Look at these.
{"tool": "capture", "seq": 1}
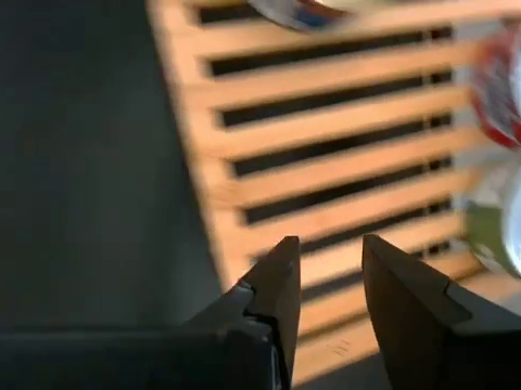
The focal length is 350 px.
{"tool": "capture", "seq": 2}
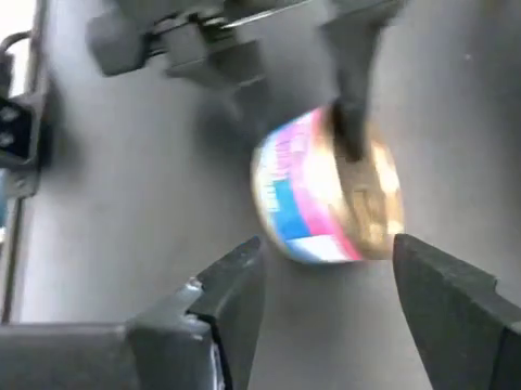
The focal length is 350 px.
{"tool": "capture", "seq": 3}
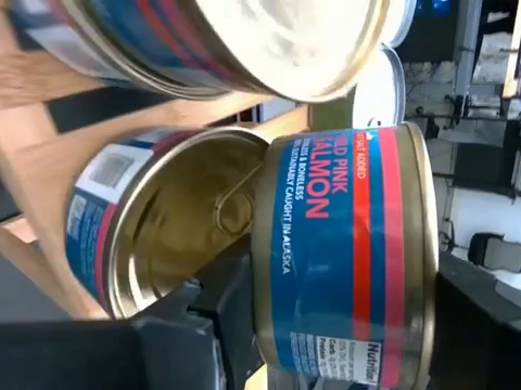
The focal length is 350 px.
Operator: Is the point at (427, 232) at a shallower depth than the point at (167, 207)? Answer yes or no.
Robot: yes
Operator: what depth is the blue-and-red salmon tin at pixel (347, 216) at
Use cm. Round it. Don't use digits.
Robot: eight centimetres
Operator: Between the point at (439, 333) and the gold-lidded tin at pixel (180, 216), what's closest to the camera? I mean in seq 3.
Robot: the point at (439, 333)
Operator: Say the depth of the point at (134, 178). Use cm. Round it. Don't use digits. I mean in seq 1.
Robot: twenty-one centimetres
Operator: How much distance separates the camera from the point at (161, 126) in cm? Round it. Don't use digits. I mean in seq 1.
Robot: twenty-one centimetres
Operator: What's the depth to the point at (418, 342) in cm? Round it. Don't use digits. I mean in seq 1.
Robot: six centimetres
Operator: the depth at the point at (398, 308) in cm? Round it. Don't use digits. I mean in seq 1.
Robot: seven centimetres
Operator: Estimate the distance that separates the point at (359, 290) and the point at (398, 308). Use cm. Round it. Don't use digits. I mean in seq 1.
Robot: fourteen centimetres
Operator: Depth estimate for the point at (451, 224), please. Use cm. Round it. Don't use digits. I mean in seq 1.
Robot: twenty-two centimetres
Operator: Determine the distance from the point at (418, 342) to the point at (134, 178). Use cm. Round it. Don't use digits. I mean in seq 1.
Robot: eighteen centimetres
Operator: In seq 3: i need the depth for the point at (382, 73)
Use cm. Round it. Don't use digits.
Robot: twenty-three centimetres
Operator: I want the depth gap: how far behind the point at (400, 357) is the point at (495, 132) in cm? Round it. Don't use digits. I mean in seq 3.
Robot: two hundred forty-two centimetres
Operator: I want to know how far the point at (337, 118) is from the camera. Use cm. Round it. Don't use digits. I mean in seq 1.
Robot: twenty centimetres
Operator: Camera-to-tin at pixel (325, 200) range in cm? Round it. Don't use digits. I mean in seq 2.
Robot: fifteen centimetres
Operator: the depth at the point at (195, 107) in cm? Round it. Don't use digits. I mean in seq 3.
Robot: sixteen centimetres
